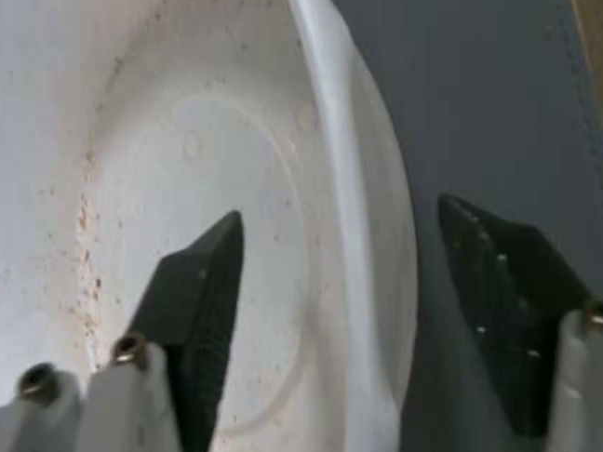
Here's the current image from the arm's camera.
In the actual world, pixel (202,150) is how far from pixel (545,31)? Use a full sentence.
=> The distance from pixel (202,150) to pixel (545,31) is 5.6 in.
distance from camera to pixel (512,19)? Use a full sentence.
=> Along the camera's viewing axis, pixel (512,19) is 5.8 in out.
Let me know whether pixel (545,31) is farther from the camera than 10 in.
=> nope
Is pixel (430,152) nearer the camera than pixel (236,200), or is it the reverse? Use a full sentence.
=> In this photo, of pixel (430,152) and pixel (236,200), the one closer to the camera is pixel (430,152).
